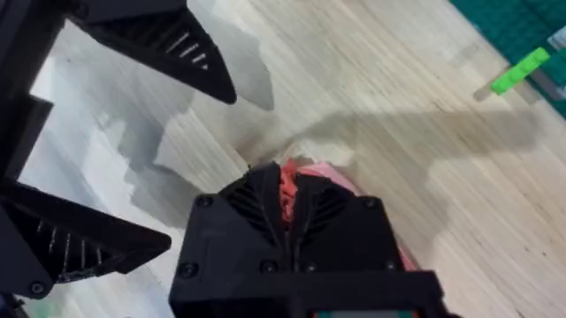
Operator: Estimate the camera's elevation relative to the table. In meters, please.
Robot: 0.265 m
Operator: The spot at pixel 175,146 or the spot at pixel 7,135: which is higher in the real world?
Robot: the spot at pixel 7,135
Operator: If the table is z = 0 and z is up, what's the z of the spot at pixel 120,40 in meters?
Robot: 0.117 m
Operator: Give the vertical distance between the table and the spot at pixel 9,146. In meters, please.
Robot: 0.125 m
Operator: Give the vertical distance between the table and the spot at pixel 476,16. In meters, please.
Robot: 0.000 m
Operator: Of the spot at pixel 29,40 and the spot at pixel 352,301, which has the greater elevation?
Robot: the spot at pixel 352,301
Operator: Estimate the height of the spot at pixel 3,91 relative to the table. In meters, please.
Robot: 0.147 m
